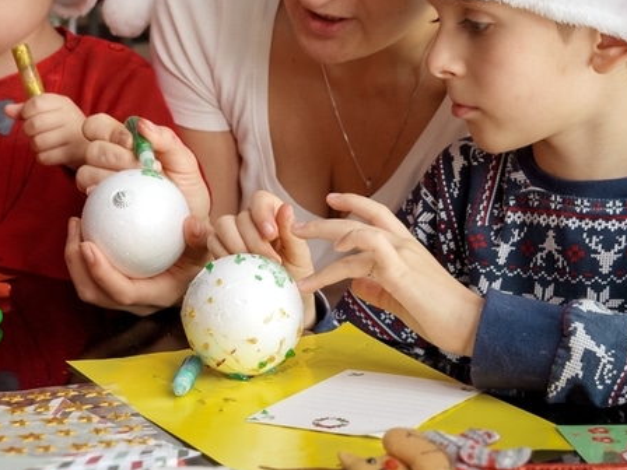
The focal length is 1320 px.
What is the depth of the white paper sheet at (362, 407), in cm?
104.5
